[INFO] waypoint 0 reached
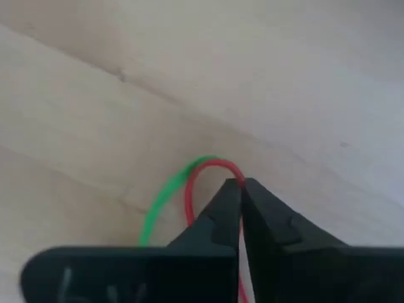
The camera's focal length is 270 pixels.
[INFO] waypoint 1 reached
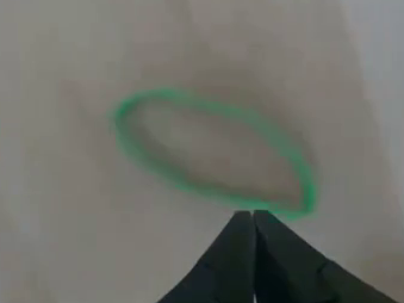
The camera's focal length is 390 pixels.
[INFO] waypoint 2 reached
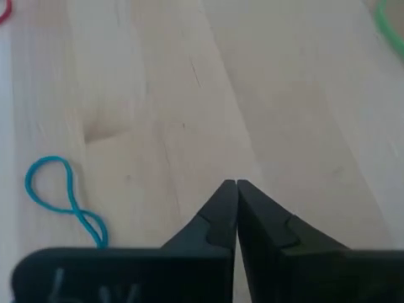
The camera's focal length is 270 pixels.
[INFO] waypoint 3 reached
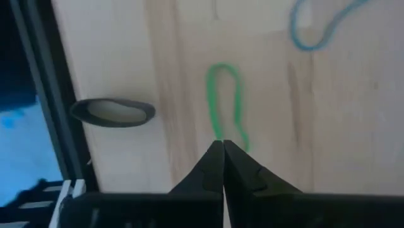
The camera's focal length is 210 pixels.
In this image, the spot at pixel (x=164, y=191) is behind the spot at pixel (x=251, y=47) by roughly 32 millimetres.
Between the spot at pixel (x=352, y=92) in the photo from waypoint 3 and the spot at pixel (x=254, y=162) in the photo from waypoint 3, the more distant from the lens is the spot at pixel (x=352, y=92) in the photo from waypoint 3.
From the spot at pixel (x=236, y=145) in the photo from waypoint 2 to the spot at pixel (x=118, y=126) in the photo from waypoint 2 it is 71 millimetres.
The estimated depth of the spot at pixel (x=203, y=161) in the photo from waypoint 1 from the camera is 141 millimetres.
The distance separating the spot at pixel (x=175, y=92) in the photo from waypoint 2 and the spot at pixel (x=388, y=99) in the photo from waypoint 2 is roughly 118 millimetres.
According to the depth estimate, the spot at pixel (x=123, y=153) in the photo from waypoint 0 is 118 millimetres from the camera.
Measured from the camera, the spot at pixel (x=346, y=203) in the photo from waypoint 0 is 118 millimetres away.
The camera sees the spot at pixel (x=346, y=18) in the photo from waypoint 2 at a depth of 162 millimetres.
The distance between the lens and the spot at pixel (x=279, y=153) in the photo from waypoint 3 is 169 millimetres.
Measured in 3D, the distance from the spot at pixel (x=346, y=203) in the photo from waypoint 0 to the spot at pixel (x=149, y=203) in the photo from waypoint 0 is 86 millimetres.
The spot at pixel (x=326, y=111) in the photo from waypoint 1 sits 134 millimetres from the camera.
